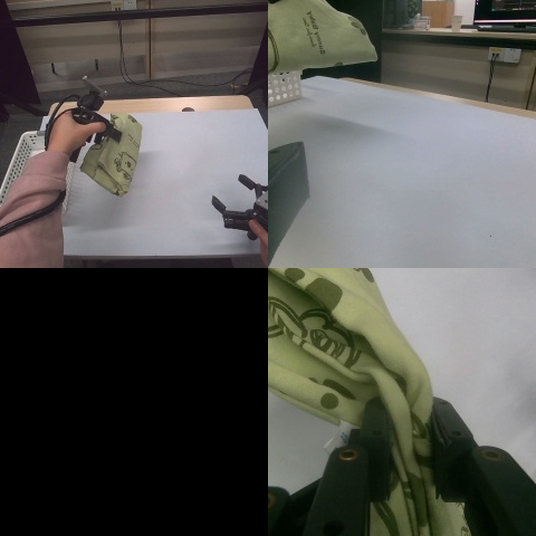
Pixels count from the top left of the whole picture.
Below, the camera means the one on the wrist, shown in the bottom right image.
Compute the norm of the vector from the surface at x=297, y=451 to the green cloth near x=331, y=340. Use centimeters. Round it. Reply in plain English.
The straight-line distance between the surface at x=297, y=451 and the green cloth near x=331, y=340 is 18 centimetres.
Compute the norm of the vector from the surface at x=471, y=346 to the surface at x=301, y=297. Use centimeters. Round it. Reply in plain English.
The straight-line distance between the surface at x=471, y=346 and the surface at x=301, y=297 is 32 centimetres.
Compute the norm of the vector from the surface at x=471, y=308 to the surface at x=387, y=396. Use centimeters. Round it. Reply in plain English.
The straight-line distance between the surface at x=471, y=308 and the surface at x=387, y=396 is 35 centimetres.
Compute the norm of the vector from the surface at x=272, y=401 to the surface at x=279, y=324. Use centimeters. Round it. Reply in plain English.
The straight-line distance between the surface at x=272, y=401 and the surface at x=279, y=324 is 17 centimetres.
